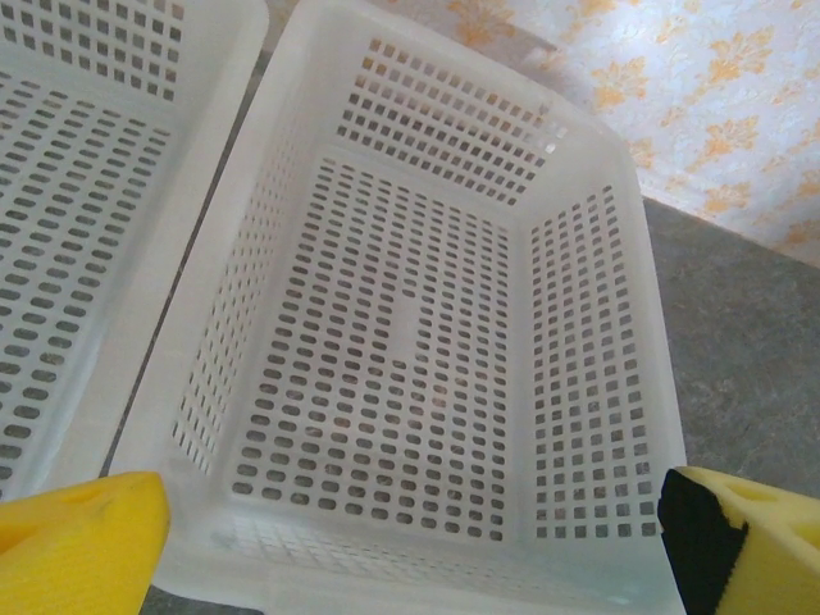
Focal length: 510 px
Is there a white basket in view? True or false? True
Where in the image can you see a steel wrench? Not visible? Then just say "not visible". not visible
